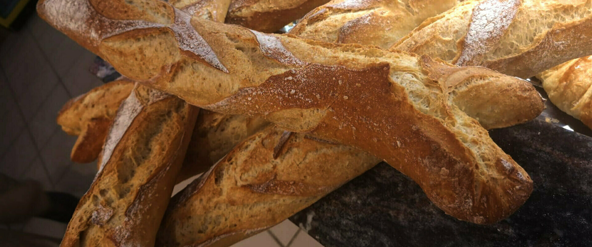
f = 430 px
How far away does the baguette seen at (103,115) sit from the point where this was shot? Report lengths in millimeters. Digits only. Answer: 464
